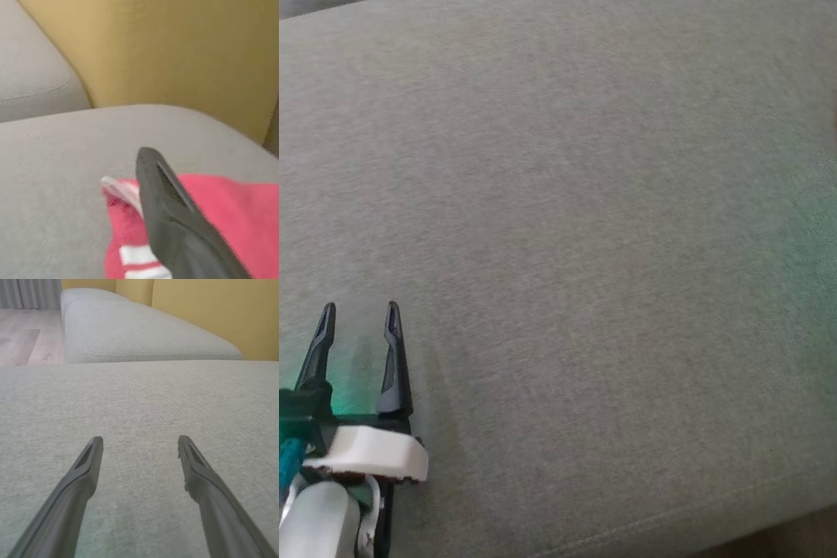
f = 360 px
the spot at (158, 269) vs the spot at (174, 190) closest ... the spot at (174, 190)
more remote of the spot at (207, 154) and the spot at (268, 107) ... the spot at (268, 107)
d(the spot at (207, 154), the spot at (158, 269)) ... 0.185 meters
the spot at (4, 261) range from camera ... 0.217 meters
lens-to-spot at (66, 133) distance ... 0.367 meters
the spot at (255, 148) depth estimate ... 0.382 meters
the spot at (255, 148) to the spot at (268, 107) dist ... 0.307 meters
